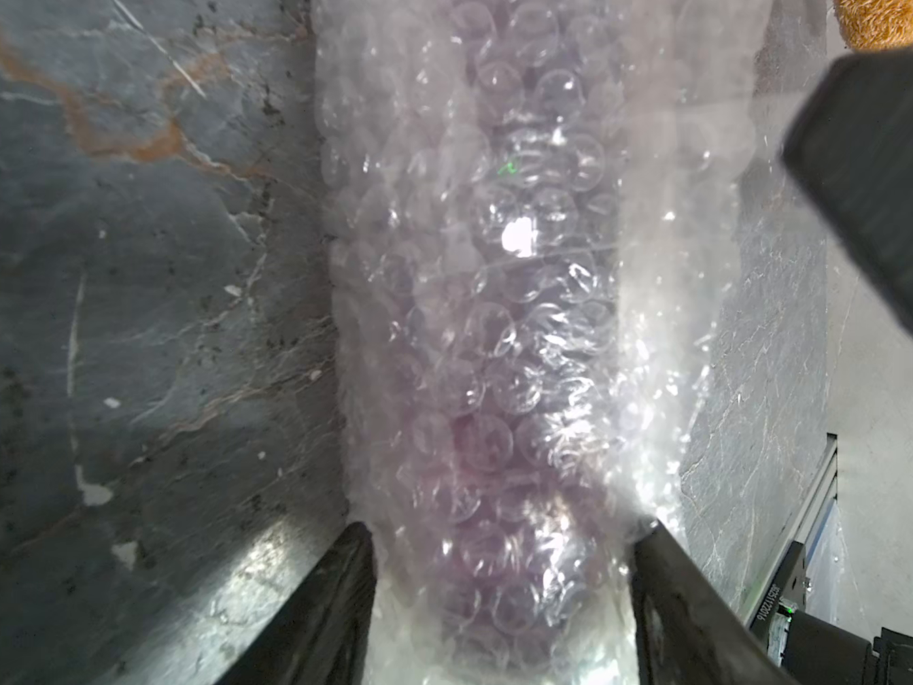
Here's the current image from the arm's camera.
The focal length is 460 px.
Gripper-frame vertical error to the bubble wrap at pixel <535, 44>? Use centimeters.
You'd move 8.9 centimeters up.

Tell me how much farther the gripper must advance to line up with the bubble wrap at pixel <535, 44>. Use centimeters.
Roughly 1.8 centimeters ahead of the tips.

